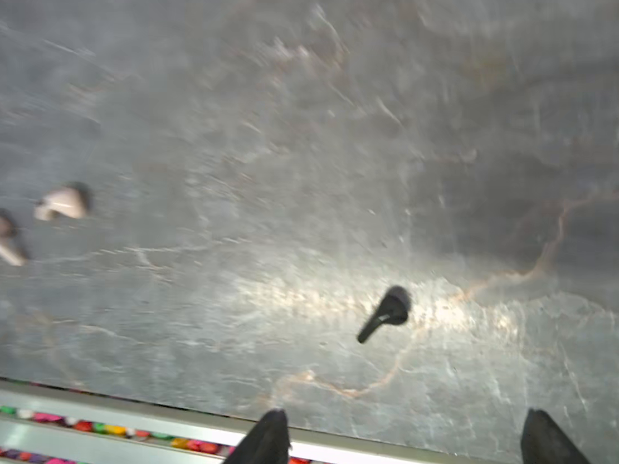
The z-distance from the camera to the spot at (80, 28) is 242 mm.
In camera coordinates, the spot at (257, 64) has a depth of 206 mm.
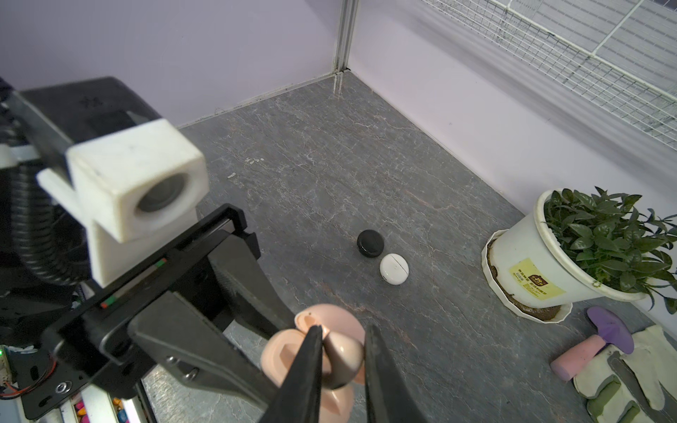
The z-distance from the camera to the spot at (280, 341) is 104 mm.
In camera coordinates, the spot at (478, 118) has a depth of 566 mm.
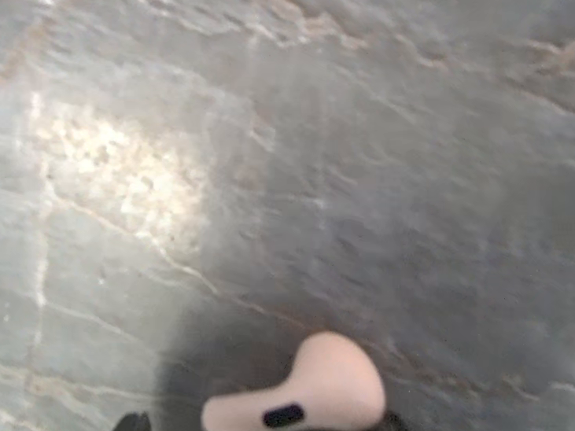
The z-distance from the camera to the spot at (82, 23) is 82 mm.
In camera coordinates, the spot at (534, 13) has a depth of 77 mm.
